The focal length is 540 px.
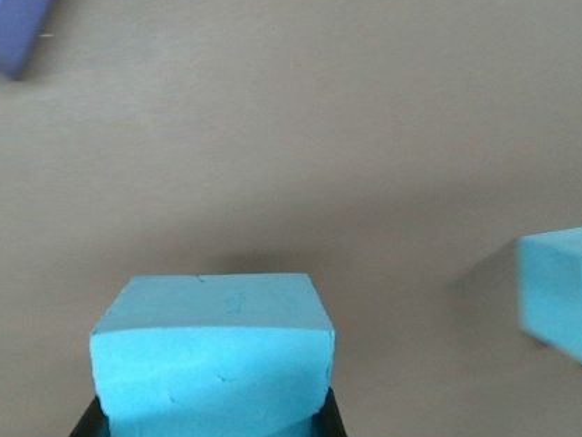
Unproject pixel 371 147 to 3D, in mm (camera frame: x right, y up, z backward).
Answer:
(46, 41, -318)

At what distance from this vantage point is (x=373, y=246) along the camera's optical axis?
1.067 ft

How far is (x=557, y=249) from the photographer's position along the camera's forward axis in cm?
31.4

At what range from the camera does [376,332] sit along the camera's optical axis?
1.090ft

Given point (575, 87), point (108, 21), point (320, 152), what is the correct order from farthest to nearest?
point (575, 87) > point (320, 152) > point (108, 21)

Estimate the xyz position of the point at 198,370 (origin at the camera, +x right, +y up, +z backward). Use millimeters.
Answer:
(-23, -37, -130)

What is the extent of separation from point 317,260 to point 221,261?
56mm

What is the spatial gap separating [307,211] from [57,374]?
6.68 inches

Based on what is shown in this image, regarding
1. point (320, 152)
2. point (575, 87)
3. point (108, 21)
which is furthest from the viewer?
point (575, 87)

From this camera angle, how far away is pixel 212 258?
307 mm

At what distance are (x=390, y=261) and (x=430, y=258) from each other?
0.084ft

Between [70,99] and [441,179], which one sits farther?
[441,179]

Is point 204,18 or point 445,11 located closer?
point 204,18

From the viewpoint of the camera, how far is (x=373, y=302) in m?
0.33

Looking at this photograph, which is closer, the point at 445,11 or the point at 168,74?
the point at 168,74

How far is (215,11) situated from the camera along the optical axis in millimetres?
290

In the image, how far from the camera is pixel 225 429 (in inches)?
5.25

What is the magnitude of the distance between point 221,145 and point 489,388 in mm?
227

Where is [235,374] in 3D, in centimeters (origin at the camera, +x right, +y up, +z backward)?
(-1.4, -3.8, -13.2)

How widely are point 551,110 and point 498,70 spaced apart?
0.04 meters

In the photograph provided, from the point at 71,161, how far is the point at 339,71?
0.16 meters

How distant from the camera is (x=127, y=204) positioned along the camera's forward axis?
0.963 ft

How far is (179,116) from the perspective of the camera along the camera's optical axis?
293mm
